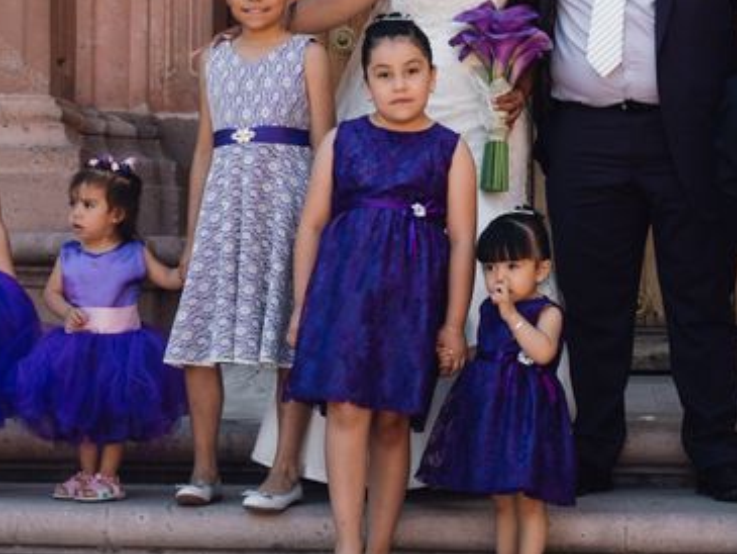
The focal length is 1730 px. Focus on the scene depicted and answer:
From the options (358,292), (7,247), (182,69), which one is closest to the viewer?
(358,292)

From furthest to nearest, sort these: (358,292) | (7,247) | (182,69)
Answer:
(182,69) > (7,247) > (358,292)

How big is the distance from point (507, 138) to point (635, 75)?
1.34 ft

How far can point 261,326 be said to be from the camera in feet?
16.2

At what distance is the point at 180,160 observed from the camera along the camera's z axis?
6.88 meters

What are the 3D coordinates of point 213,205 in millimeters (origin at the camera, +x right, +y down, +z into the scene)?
(-454, -209, 5060)

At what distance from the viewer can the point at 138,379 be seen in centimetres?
505

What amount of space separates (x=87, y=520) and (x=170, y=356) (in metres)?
0.51

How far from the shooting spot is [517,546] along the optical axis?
452 cm

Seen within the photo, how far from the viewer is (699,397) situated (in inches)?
196

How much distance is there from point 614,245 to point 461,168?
0.68 meters

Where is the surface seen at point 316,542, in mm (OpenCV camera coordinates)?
(-142, 719, 4733)

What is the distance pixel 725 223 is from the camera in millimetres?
4936

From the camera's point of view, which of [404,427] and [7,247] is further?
[7,247]

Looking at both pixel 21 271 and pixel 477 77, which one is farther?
pixel 21 271

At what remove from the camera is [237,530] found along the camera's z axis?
4.77 meters

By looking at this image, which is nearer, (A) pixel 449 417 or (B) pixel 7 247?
(A) pixel 449 417

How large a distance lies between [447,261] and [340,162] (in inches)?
15.4

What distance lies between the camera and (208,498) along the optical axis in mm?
4976

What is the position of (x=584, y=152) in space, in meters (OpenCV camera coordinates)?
(0.62, -0.36, 4.99)

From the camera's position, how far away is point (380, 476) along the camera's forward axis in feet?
14.8

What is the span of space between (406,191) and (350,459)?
0.71 m

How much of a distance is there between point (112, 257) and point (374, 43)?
119 cm
